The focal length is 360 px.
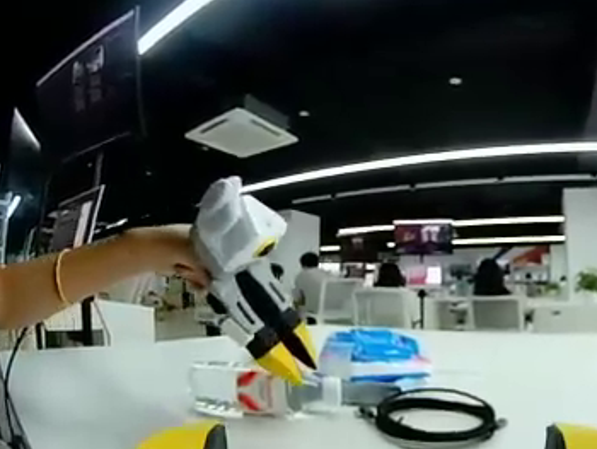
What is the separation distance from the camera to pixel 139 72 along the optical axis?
83.3cm

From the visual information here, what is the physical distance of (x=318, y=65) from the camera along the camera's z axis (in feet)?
10.016

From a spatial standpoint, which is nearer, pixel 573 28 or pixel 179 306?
pixel 573 28

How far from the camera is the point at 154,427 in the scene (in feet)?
1.006

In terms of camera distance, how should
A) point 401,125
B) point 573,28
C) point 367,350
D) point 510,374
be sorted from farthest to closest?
point 401,125
point 573,28
point 510,374
point 367,350

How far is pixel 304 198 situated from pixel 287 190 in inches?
11.86

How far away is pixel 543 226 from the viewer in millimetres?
4680

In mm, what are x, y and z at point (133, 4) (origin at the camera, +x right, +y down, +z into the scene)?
(-1370, -1700, 2224)

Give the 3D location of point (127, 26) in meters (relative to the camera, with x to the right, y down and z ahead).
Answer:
(-0.490, -0.533, 0.795)

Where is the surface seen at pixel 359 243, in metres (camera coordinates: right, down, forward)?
(0.743, 0.229, 4.407)

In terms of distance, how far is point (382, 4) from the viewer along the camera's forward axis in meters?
2.223

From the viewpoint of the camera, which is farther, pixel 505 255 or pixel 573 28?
pixel 505 255

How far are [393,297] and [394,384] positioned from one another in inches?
101.16

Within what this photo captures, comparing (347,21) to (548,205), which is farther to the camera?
(548,205)

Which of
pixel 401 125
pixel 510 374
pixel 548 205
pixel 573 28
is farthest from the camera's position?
pixel 548 205

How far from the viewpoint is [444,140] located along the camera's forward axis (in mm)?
4113

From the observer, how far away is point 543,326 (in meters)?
2.588

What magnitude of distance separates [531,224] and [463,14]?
3.907 meters

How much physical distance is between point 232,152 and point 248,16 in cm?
225.7

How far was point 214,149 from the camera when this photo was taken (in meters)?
4.638

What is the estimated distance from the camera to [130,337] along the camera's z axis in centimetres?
205.5

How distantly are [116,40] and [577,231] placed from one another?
5.939 meters

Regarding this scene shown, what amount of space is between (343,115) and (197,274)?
3752mm
